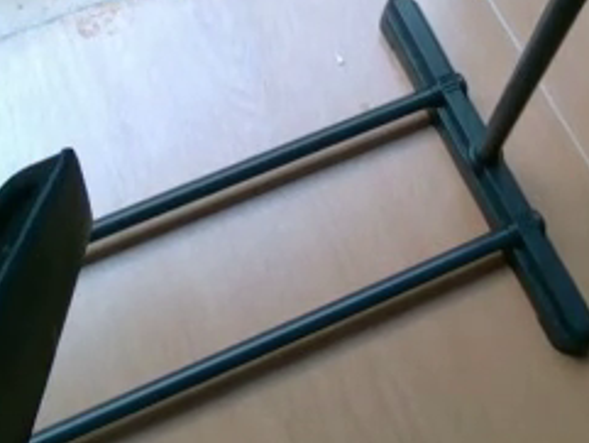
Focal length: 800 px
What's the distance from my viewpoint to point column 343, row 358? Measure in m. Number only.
0.661
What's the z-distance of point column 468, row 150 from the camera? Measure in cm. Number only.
69.9
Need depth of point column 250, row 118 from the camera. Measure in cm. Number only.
73.5
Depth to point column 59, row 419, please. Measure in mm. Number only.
653
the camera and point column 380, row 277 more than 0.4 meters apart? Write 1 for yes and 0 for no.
1
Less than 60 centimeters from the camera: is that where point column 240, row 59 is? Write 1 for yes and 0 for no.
0
